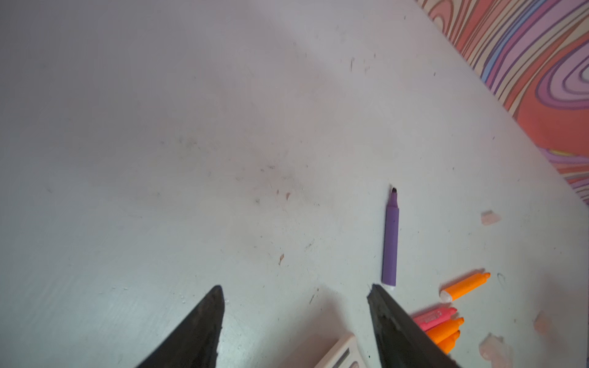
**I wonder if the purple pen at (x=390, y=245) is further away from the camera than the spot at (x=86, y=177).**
yes

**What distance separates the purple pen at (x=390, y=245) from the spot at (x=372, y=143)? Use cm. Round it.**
It comes to 13cm.

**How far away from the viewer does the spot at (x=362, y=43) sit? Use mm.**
Depth: 302mm.

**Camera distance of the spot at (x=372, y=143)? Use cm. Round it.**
Approximately 29cm.

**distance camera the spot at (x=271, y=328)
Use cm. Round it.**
21cm, roughly.

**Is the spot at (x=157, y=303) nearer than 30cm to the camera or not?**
yes

